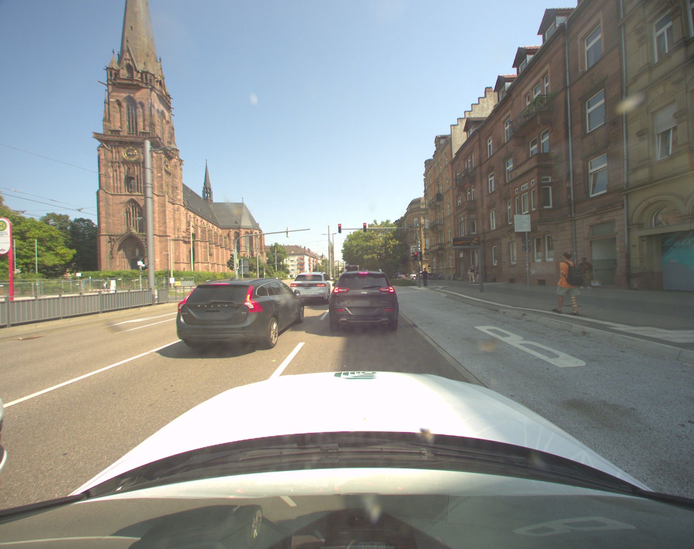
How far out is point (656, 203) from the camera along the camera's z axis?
11654mm

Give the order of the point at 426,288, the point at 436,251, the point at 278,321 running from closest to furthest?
the point at 278,321 → the point at 426,288 → the point at 436,251

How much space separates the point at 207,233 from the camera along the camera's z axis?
74200 mm

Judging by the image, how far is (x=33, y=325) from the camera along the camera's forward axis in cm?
865

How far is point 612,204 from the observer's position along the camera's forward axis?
13356mm

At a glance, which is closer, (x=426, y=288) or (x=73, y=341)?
(x=73, y=341)

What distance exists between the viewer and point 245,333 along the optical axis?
4.82 metres

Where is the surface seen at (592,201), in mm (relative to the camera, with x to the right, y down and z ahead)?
(13519, -3975, 14610)

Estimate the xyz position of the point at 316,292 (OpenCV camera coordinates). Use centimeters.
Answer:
(-173, 95, 1264)

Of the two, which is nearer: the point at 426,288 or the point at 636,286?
the point at 636,286

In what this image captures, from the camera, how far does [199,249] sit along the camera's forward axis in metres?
68.5

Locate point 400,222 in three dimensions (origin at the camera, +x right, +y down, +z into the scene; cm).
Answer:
(1413, -1437, 7489)

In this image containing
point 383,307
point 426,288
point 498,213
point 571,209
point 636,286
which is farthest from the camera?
point 498,213

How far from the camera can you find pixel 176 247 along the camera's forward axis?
6493 centimetres

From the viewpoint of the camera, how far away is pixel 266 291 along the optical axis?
539 cm

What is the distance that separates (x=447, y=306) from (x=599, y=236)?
35.5 feet

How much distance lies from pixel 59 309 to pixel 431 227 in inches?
1606

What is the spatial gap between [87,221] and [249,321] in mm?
96086

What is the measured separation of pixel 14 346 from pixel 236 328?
692 centimetres

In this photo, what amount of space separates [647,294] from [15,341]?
72.3 feet

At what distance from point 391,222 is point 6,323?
6594cm

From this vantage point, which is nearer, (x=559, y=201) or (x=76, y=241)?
(x=559, y=201)

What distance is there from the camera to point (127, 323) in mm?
9937
